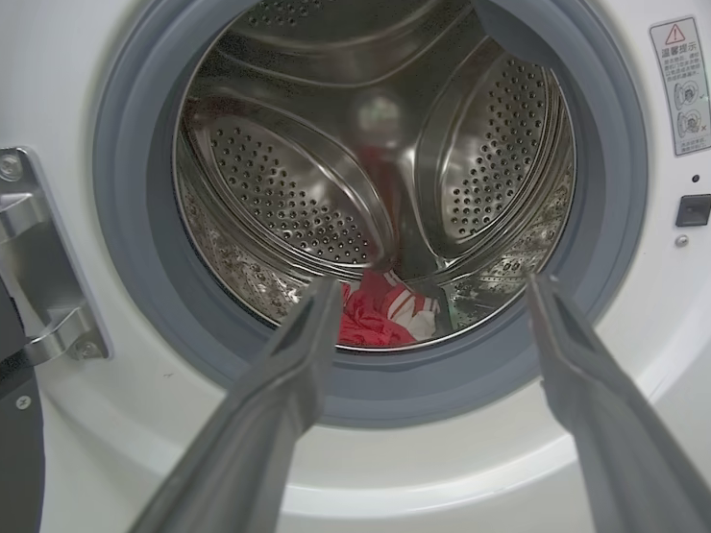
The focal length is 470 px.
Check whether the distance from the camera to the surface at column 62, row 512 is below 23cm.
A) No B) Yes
A

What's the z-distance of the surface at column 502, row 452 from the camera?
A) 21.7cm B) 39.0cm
B

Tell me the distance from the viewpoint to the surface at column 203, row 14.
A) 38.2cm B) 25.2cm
B

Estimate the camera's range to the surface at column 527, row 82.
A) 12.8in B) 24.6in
B

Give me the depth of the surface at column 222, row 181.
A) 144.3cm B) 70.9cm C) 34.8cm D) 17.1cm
B

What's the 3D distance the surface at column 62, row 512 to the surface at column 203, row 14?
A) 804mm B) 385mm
B

